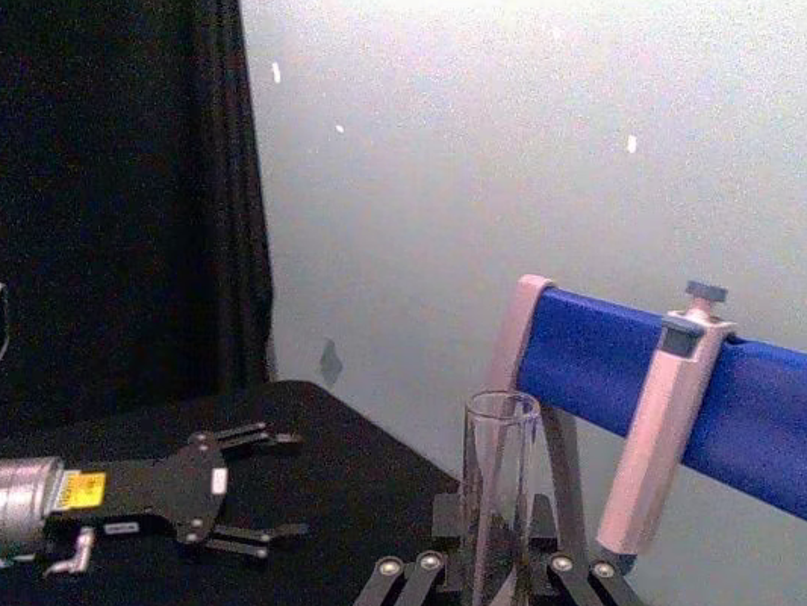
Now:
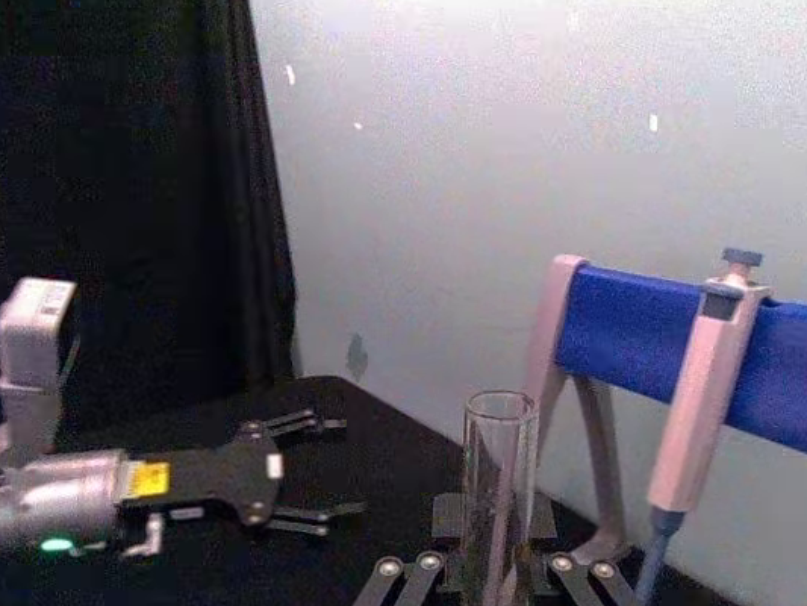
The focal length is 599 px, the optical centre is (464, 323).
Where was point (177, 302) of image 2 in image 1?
[150, 299]
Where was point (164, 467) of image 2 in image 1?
[101, 478]
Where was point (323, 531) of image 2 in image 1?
[263, 552]
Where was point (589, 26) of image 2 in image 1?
[570, 41]
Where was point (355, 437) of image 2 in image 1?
[317, 448]
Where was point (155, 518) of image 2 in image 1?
[85, 533]
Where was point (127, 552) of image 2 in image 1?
[53, 568]
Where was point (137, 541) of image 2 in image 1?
[63, 557]
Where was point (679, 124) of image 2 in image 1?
[655, 147]
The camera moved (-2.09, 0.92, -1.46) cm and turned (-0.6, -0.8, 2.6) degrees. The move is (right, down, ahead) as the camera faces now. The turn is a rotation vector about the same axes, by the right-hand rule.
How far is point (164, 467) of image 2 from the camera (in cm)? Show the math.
Same point in image 1: (101, 478)
Lens distortion: small
Corrected for the turn = (101, 478) rotated by (0.6, 0.8, -2.6) degrees = (120, 486)
Shift in x = 120 − 164 = -44 px
Pixels from centre = 120 − 464 = -344 px
Depth = (focal length × move right − pixels from centre × move ahead) / shift = (599 × (-2.09) − (-344) × (-1.46)) / (-44) = (-1251.91 − 502.24) / (-44) = -1754.15 / (-44) = 39.9 cm
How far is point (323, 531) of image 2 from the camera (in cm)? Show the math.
Same point in image 1: (263, 552)
Lens distortion: small
Corrected for the turn = (263, 552) rotated by (0.6, 0.8, -2.6) degrees = (283, 552)
Shift in x = 283 − 323 = -40 px
Pixels from centre = 283 − 464 = -181 px
Depth = (focal length × move right − pixels from centre × move ahead) / shift = (599 × (-2.09) − (-181) × (-1.46)) / (-40) = (-1251.91 − 264.26) / (-40) = -1516.17 / (-40) = 37.9 cm
